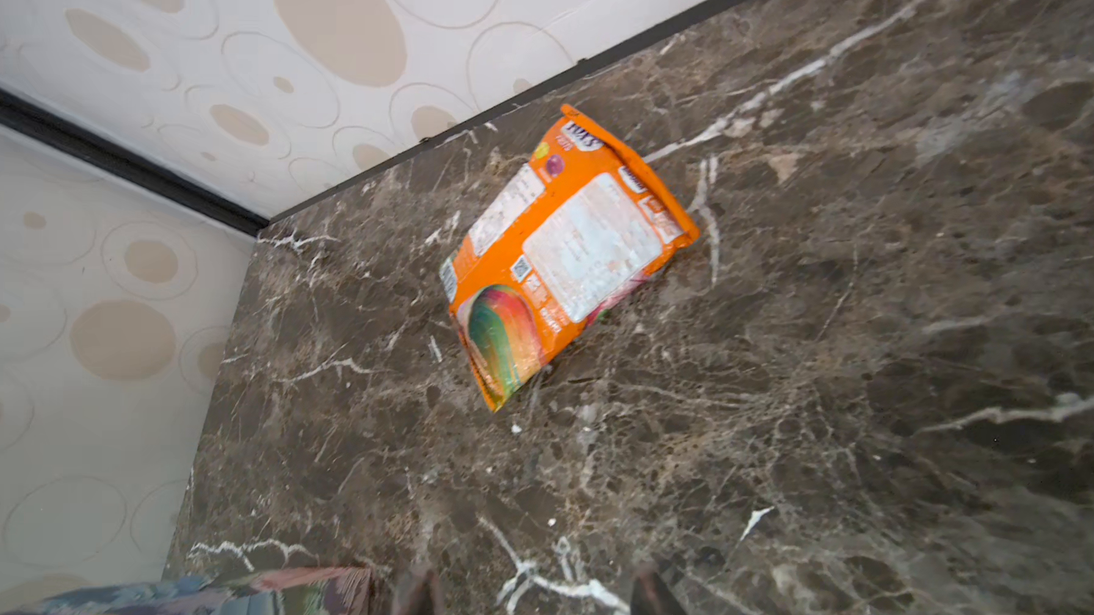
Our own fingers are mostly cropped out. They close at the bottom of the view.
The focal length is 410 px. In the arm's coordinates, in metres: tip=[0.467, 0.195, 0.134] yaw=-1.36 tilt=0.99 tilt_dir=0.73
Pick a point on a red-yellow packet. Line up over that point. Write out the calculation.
Red-yellow packet: at (582, 226)
Where the gripper would land: (685, 553)
Gap right in the picture ≈ -0.026 m
Gap up in the picture ≈ 0.157 m
Picture right, in the arm's axes = (cos(yaw), sin(yaw)) = (cos(-1.36), sin(-1.36)) = (0.209, -0.978)
Picture up, in the arm's axes = (-sin(yaw), cos(yaw)) = (0.978, 0.209)
Move = gap right × picture right + gap up × picture up = -0.026 × (0.209, -0.978) + 0.157 × (0.978, 0.209) = (0.148, 0.058) m
Target = tip + move = (0.467, 0.195) + (0.148, 0.058) = (0.615, 0.253) m
Distance to move = √(0.148² + 0.058²) = 0.159 m
Lined up already (within 0.02 m)? 0.159 ≥ 0.02, so no
